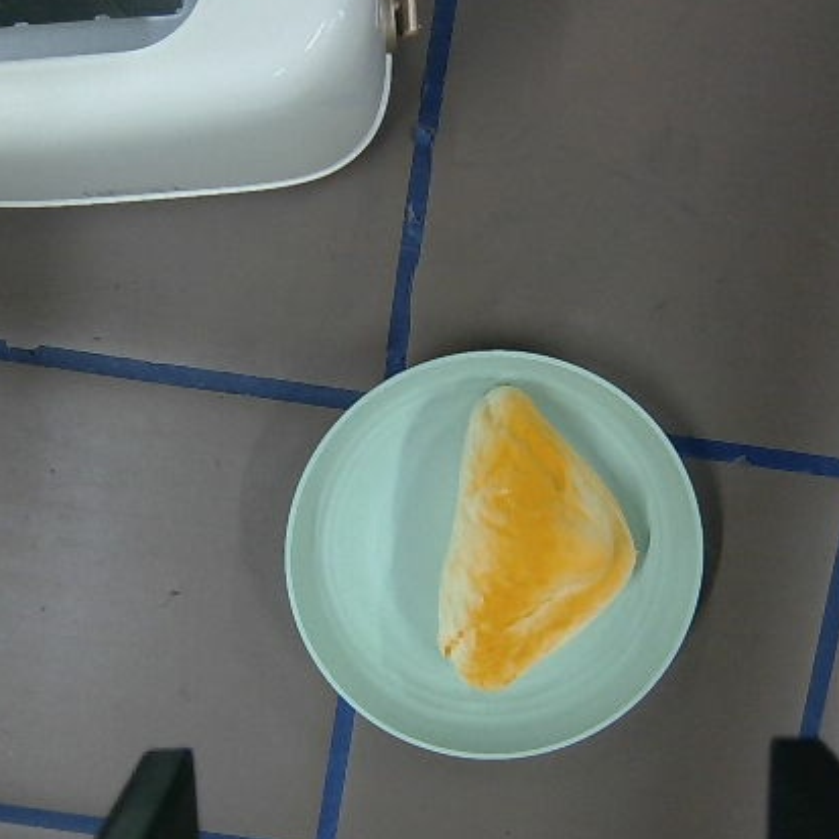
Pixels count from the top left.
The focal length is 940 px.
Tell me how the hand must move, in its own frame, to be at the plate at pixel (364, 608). 3.4cm to the left; 6.3cm down; 30.5cm forward
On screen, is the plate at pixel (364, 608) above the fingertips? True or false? True
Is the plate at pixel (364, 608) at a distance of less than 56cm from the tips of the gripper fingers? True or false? True
